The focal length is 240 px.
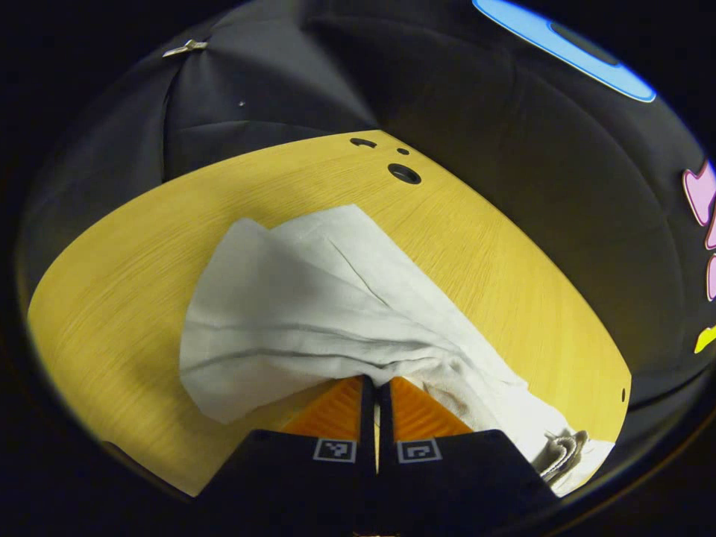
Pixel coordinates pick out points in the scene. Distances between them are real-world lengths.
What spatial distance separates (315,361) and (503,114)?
1.407 feet

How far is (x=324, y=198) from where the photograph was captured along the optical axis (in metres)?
0.240

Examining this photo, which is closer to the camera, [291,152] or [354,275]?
[354,275]

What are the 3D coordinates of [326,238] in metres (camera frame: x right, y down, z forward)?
(-0.028, -0.030, 0.203)

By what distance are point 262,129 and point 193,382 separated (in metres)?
0.561

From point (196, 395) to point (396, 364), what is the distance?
0.431 feet

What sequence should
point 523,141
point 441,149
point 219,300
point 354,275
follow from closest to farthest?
point 219,300 → point 354,275 → point 523,141 → point 441,149

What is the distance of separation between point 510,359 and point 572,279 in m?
0.325

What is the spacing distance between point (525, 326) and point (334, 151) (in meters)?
0.373

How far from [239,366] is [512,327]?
10.37 inches

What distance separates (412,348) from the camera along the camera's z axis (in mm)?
151

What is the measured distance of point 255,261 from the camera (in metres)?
0.168

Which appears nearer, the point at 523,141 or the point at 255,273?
the point at 255,273

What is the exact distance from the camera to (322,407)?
92mm

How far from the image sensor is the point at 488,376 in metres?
0.169

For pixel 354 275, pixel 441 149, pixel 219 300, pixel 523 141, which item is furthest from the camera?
pixel 441 149

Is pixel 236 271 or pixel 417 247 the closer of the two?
pixel 236 271

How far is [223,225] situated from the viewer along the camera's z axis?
178 mm

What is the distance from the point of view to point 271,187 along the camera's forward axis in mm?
224

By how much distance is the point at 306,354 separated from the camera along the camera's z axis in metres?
0.136

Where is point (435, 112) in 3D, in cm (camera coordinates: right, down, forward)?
(13.1, -32.0, 32.4)

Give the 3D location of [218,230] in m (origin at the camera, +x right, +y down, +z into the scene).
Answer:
(-0.118, -0.037, 0.174)

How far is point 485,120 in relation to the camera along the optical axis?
0.894 ft
